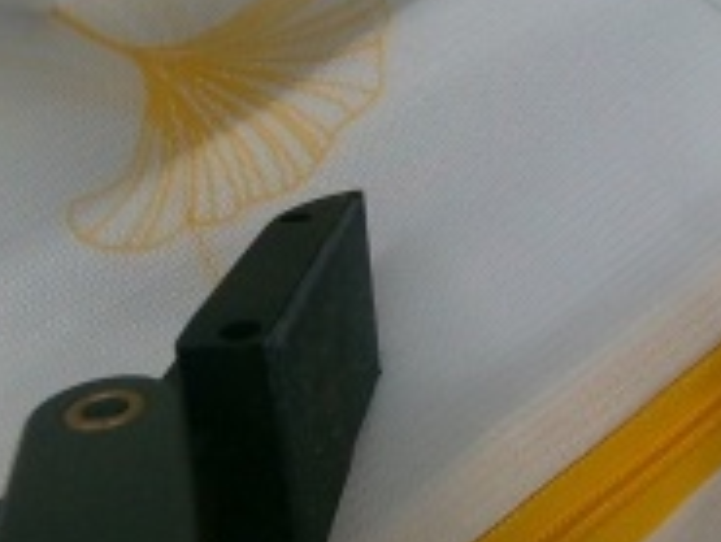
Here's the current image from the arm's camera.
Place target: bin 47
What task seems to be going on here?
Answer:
The gripper seems to be moving over a piece of pale fabric, perhaps to handle it.
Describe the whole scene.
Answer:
A dark gripper part reaches in from the lower left over a pale woven fabric. The fabric has a yellow fan-shaped leaf design at the top, and a bright yellow strip runs along the lower right.
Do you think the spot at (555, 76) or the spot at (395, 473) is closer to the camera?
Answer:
the spot at (395, 473)
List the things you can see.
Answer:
Dark gripper, pale fabric, leaf design, yellow strip
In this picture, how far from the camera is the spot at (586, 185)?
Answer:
14.0 cm
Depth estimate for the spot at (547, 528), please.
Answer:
11.9 cm
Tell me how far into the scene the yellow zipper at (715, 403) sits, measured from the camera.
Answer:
12.4 cm
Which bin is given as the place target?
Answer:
Bin 47
